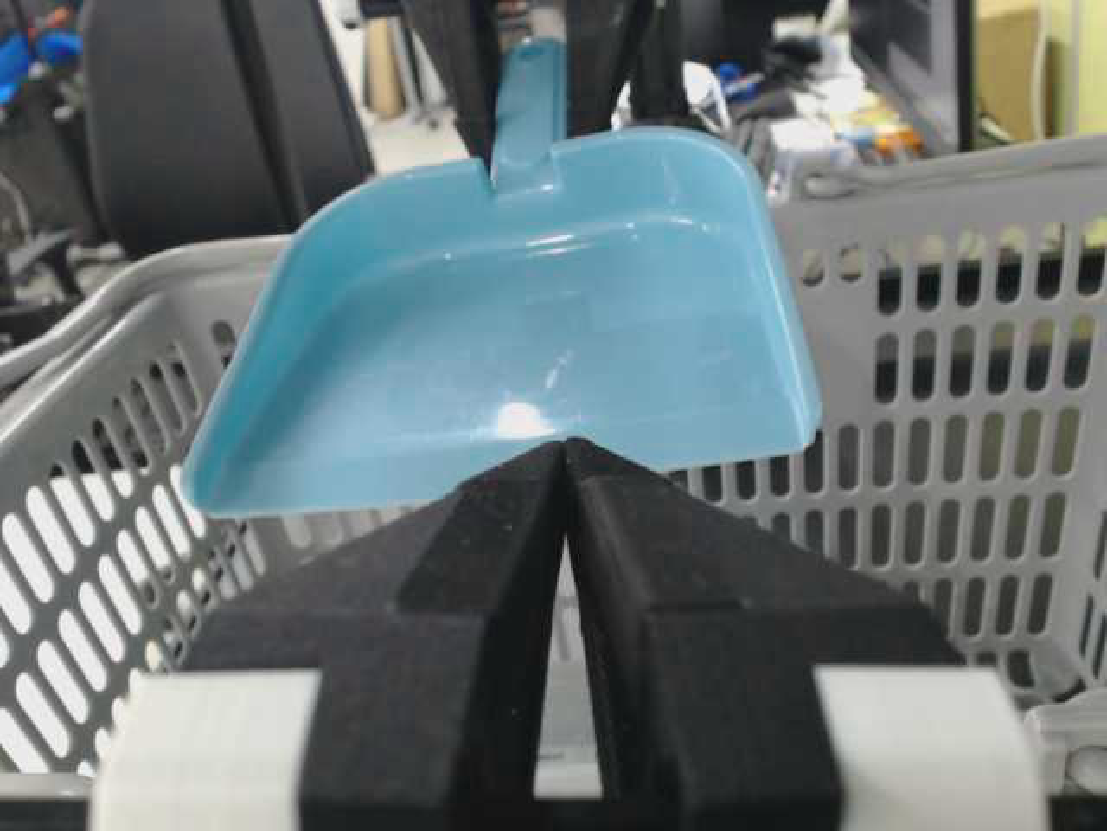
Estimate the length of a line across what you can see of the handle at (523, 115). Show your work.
True size ≈ 2.0 cm
Edge pixels: (498, 113), (566, 119)
Size in pixels = sqrt((566 - 498)^2 + (119 - 113)^2) = 68 px
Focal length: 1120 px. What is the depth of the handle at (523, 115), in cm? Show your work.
Depth = focal length * true size / size in pixels = 1120 * 2.0 / 68 = 32.9 cm
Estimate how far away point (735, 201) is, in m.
0.297
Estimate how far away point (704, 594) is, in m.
0.102
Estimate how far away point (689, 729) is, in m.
0.080
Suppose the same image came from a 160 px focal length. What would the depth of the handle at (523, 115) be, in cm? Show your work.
Depth = focal length * true size / size in pixels = 160 * 2.0 / 68 = 4.7 cm
